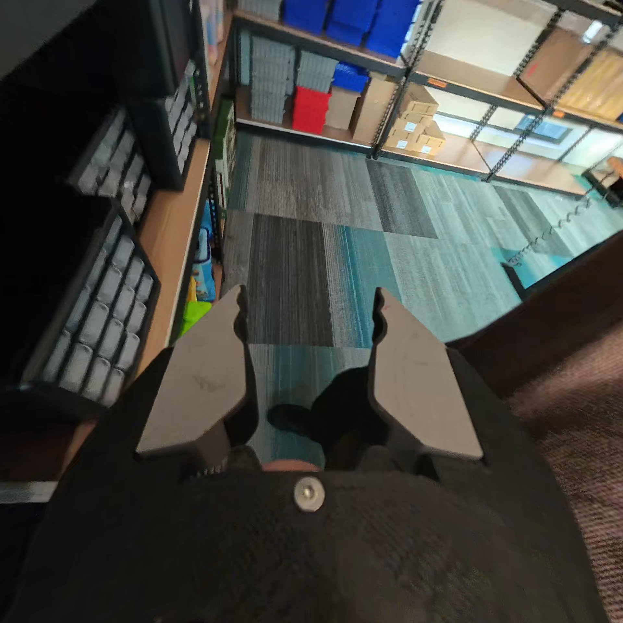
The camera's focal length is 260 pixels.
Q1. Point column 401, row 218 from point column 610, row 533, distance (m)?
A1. 2.12 m

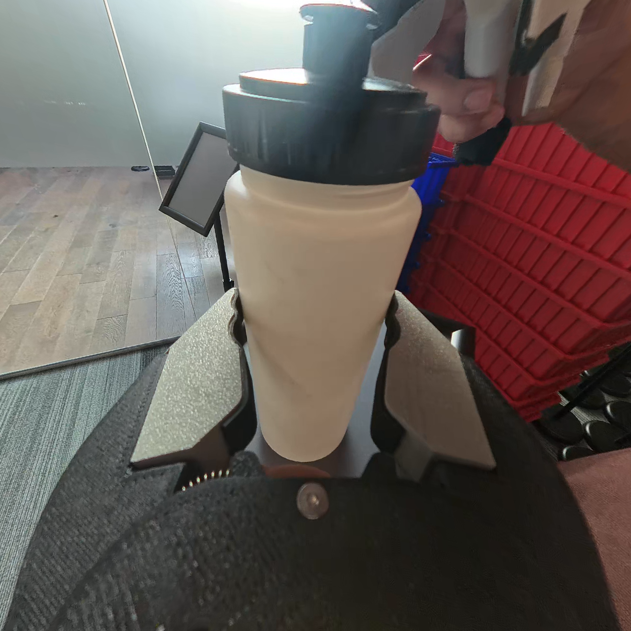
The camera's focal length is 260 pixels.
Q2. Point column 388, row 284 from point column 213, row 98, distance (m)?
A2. 1.26 m

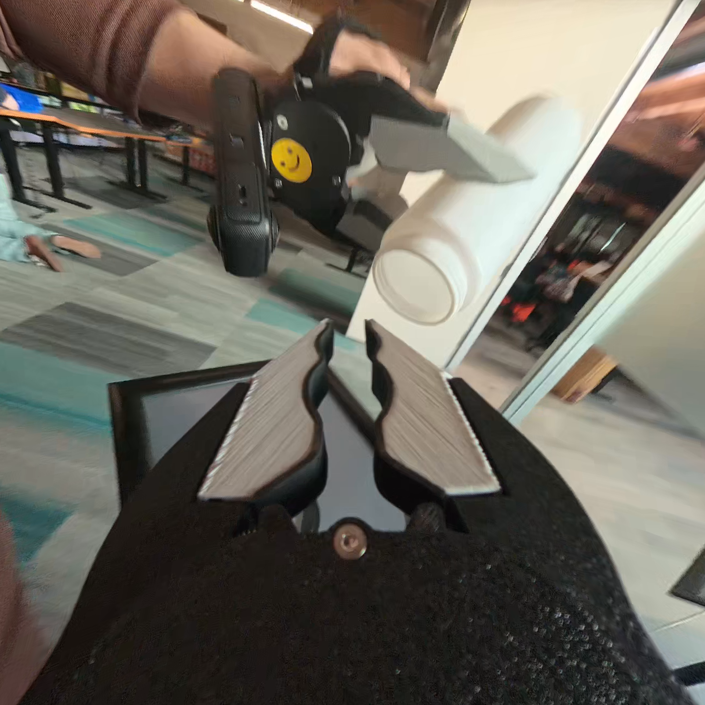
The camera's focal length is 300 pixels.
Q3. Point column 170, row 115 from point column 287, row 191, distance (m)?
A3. 0.14 m

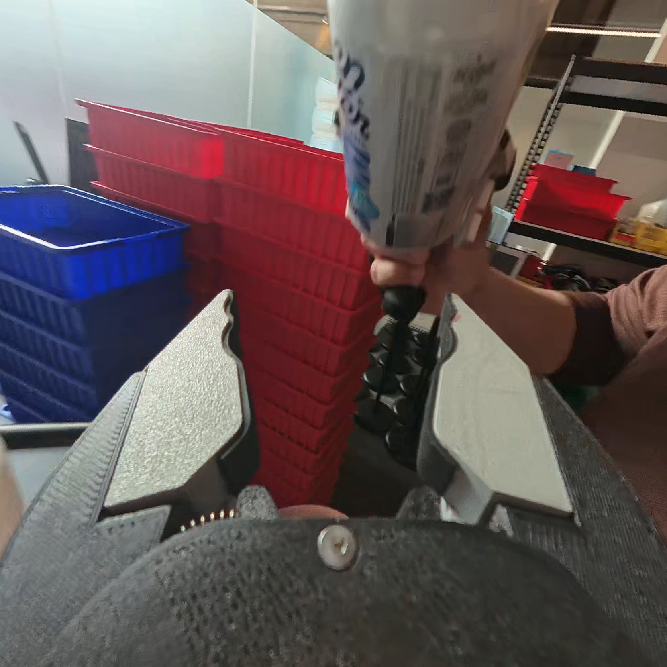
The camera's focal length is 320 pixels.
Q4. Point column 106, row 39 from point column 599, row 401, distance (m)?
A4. 1.70 m

